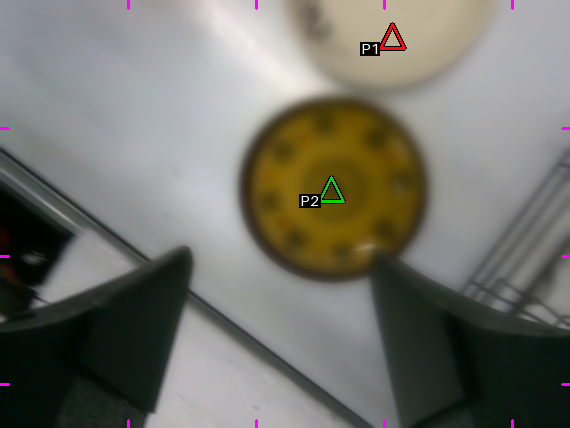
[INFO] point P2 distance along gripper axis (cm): 12
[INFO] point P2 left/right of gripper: right
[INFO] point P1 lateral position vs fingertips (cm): right: 8
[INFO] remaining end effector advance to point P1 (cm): 19
